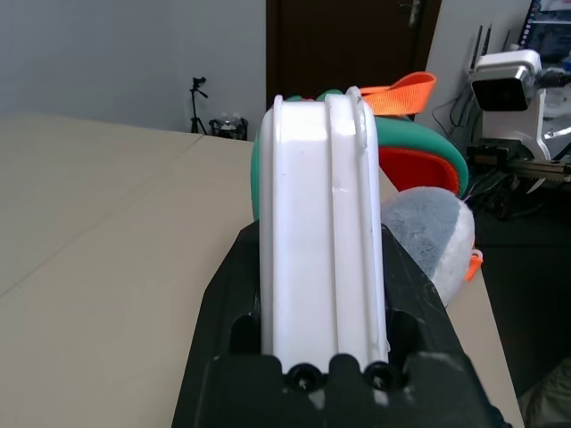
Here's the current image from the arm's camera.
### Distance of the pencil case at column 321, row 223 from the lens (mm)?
about 83 mm

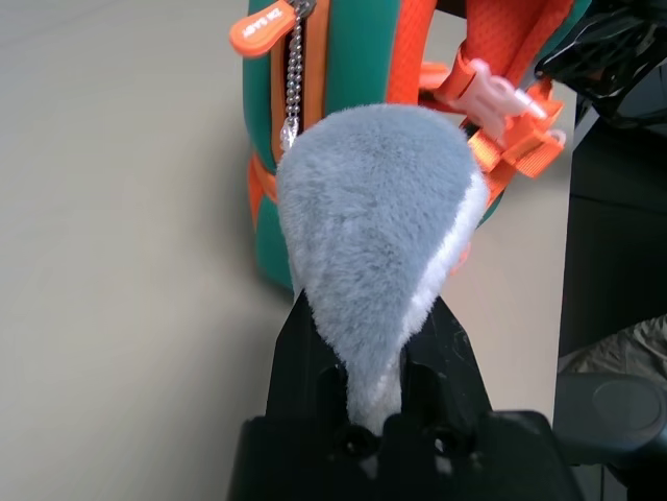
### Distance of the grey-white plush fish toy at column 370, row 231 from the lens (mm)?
about 87 mm

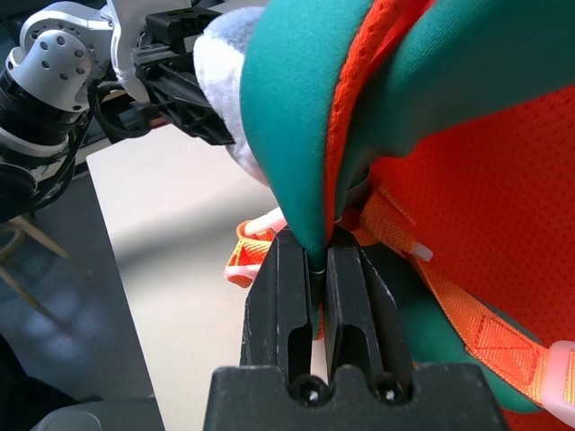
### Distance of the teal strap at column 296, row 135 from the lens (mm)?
about 91 mm

